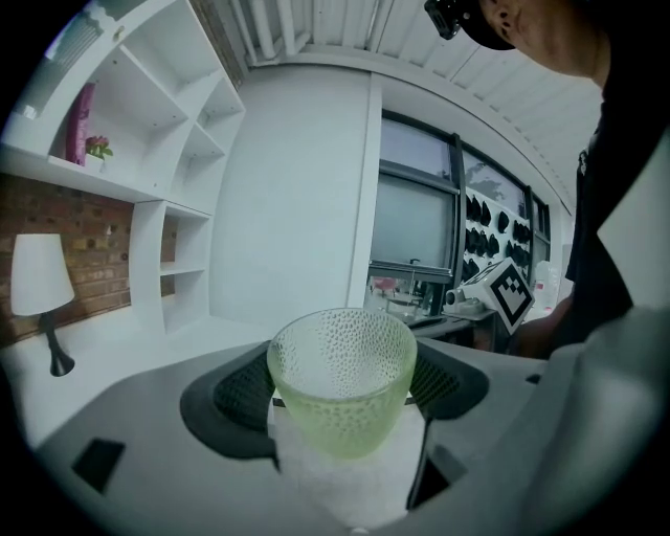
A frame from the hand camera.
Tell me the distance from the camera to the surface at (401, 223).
1228 mm.

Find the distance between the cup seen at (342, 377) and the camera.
99 mm.

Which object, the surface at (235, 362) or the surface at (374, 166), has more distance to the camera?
The surface at (374, 166).

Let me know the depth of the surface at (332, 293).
877 mm.

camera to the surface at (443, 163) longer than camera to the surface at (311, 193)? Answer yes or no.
Yes.

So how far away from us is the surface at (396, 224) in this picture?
1224 mm.

